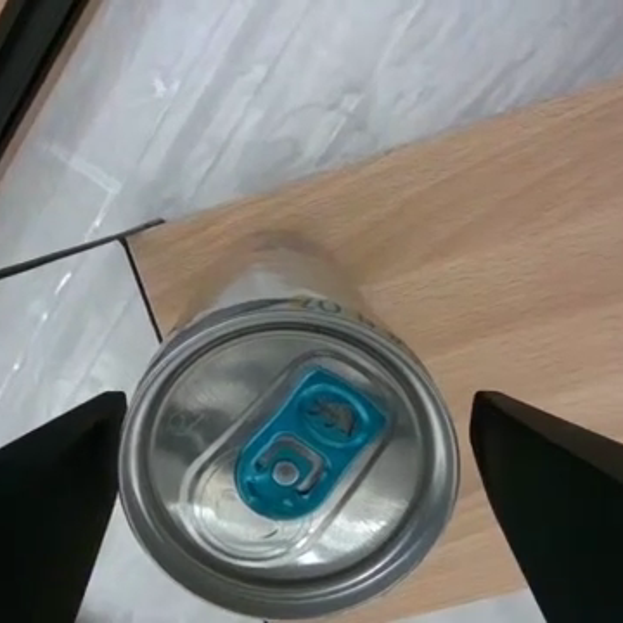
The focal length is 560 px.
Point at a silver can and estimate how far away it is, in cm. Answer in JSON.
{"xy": [289, 468], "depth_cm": 8.0}
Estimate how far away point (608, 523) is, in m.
0.070
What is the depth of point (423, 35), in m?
0.223
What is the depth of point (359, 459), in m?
0.080
